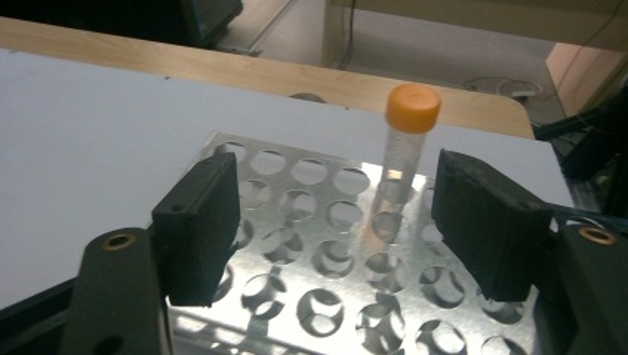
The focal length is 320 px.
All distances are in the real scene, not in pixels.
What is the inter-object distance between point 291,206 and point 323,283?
0.136 feet

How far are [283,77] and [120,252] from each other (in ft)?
1.192

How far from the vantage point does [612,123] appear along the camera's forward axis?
3.398ft

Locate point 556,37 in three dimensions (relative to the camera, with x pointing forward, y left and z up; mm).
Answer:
(1193, -906, 522)

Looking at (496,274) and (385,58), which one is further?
(385,58)

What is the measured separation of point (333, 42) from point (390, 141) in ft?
4.863

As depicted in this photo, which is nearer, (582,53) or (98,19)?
(98,19)

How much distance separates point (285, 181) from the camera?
167 millimetres

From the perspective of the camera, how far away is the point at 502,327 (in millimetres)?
124

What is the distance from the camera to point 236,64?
0.416m

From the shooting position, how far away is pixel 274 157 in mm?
179

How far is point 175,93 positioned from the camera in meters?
0.334

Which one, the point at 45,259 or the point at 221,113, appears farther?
the point at 221,113

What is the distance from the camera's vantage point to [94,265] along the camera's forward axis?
60mm

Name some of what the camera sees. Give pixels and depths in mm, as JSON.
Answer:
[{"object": "tube", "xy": [403, 148], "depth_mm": 139}, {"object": "metal rack", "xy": [296, 184], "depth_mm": 166}]

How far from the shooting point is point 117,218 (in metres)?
0.235

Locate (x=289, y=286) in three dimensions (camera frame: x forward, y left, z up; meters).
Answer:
(0.131, 0.010, -0.044)
